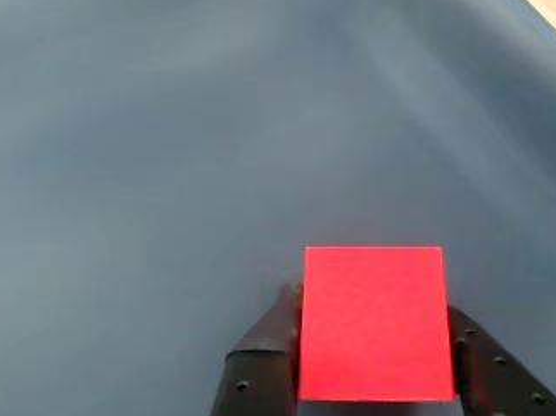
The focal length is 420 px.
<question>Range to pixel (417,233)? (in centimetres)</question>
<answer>15.7 centimetres.</answer>
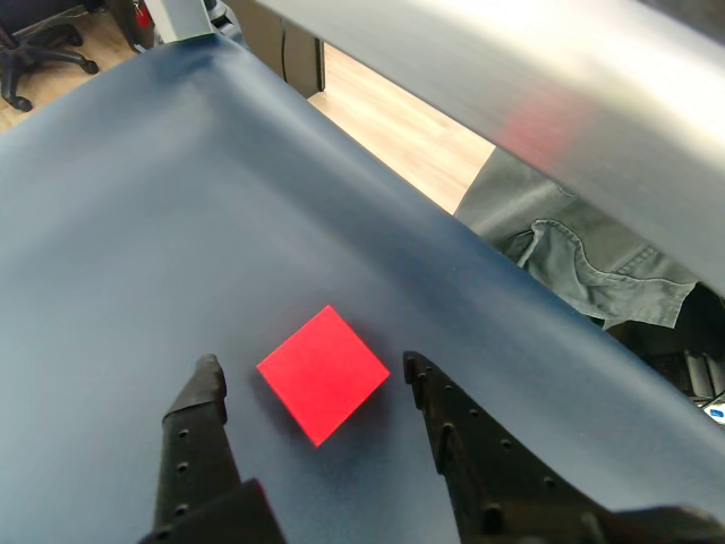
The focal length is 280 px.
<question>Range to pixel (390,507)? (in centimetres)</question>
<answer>12.8 centimetres.</answer>
